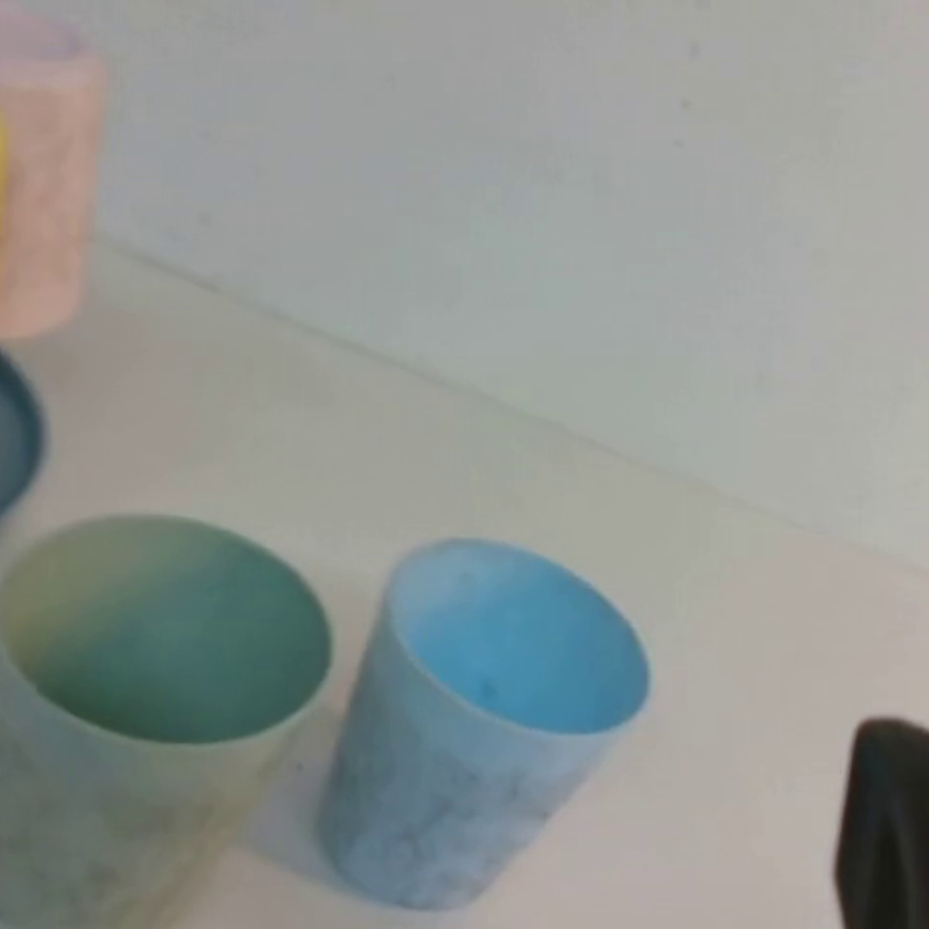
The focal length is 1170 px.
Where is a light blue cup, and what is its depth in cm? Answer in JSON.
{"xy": [502, 678], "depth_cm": 36.7}
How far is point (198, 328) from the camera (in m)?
0.57
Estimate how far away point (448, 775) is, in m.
0.31
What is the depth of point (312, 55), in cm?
55.1
